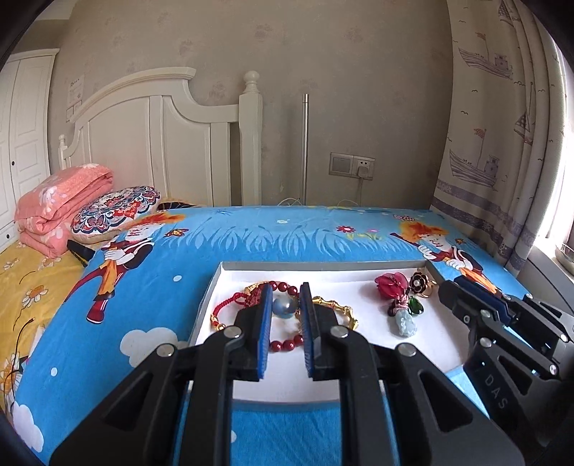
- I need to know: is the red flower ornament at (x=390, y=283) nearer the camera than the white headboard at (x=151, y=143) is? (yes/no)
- yes
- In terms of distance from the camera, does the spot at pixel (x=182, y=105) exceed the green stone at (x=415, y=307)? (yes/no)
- yes
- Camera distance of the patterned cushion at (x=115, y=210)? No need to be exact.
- 0.52 meters
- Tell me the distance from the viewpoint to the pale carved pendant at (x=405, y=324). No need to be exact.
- 0.19 meters
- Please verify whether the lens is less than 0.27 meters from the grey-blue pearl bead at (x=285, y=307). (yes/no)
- yes
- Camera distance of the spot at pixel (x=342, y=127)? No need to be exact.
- 0.72 meters
